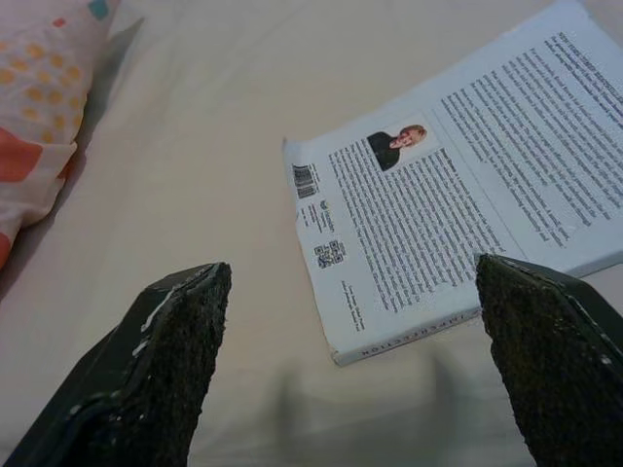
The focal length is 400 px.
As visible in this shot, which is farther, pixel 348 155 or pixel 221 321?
pixel 348 155

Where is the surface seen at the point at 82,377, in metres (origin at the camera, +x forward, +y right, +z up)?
(0.062, -0.036, -0.021)

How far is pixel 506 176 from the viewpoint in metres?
0.205

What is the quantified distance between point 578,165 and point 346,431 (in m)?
0.169

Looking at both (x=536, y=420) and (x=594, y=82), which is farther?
(x=594, y=82)

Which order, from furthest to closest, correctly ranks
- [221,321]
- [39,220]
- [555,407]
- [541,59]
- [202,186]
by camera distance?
[39,220]
[202,186]
[541,59]
[221,321]
[555,407]

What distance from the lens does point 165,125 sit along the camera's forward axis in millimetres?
399

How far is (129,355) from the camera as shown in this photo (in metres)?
0.064

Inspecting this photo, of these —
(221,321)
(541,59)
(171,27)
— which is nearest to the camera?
(221,321)

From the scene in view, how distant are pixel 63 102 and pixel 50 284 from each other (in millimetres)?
198

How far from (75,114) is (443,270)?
40.9cm

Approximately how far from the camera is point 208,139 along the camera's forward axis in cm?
35.5

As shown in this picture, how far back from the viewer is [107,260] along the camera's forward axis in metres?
0.312

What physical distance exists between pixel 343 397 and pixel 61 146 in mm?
361

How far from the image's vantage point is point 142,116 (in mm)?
427

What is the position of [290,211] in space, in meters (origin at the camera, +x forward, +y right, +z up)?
(0.266, -0.015, 0.018)

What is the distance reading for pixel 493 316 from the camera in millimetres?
97

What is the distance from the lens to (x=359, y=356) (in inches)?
7.60

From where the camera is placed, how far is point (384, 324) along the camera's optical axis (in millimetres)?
193

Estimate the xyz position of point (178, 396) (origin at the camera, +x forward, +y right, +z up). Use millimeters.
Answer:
(74, -25, -29)

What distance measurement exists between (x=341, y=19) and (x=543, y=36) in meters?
0.219

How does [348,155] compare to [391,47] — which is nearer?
[348,155]

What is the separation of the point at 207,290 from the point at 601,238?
171mm
